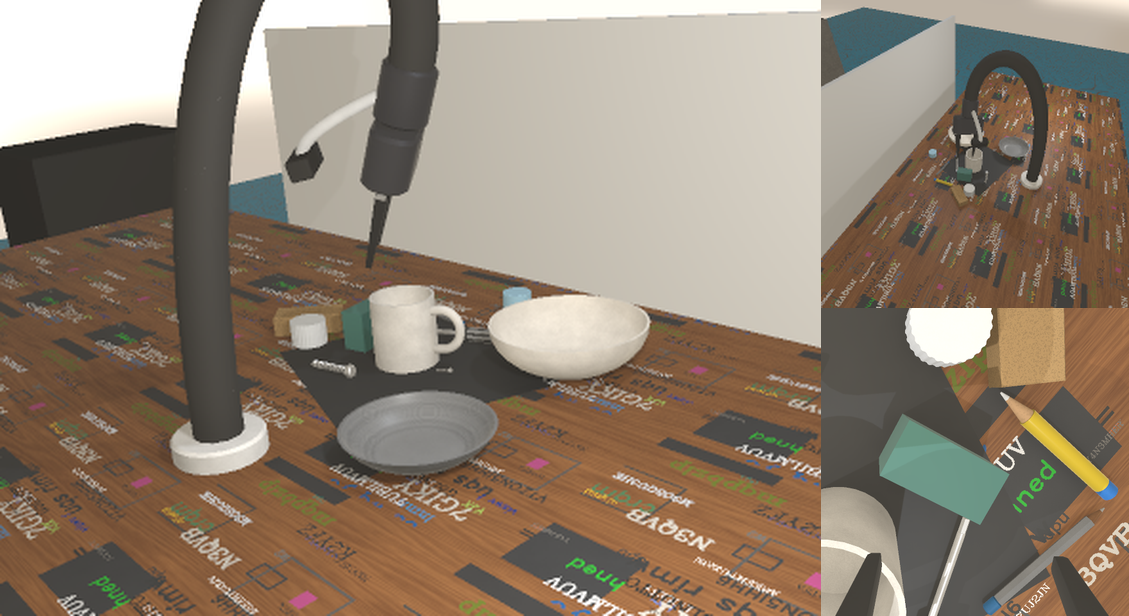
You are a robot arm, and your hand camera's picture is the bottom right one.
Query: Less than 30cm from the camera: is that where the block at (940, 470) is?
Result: Yes
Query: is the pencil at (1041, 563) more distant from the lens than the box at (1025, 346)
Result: Yes
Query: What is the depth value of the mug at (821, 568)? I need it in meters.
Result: 0.208m
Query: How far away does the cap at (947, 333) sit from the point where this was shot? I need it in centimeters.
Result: 17.7cm
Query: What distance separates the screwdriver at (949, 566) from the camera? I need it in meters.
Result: 0.223m
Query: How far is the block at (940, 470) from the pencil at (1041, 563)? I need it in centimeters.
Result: 11.4cm
